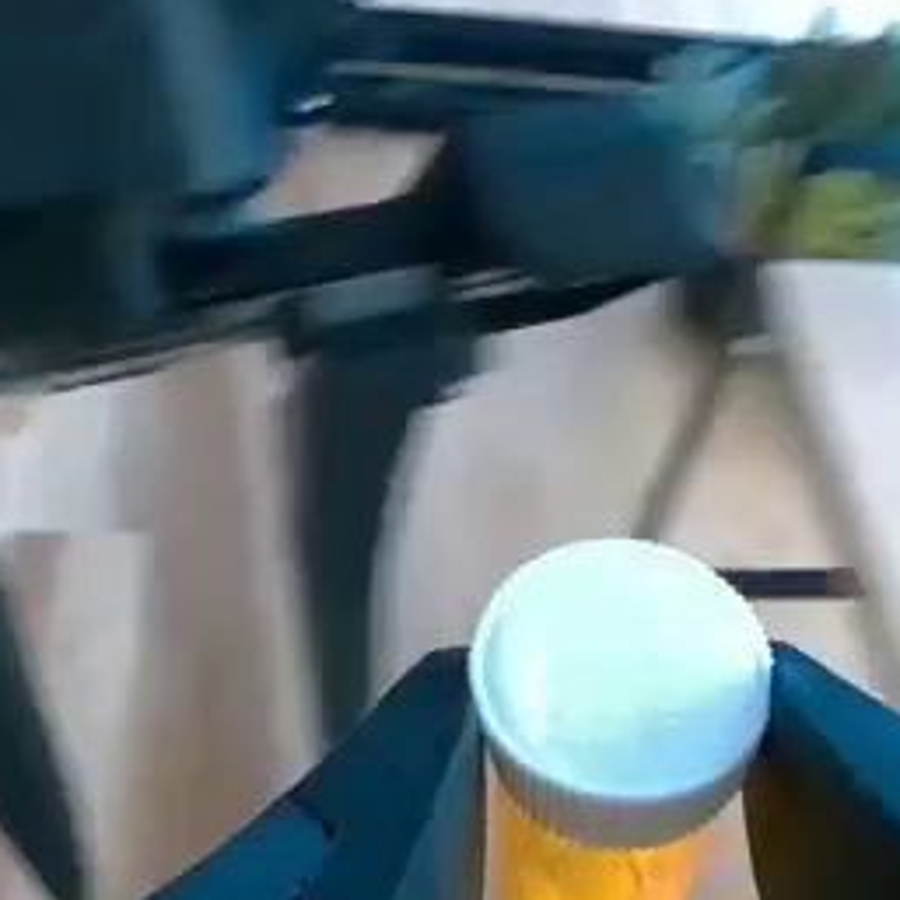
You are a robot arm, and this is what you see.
**Looking at the picture, what's the actual width of the white cap located at (x=618, y=660)? Measure in centimetres.**
~2.4cm

**Estimate how far from the lens the white cap located at (x=618, y=660) is. Measure in centimetres.**
~9.7cm

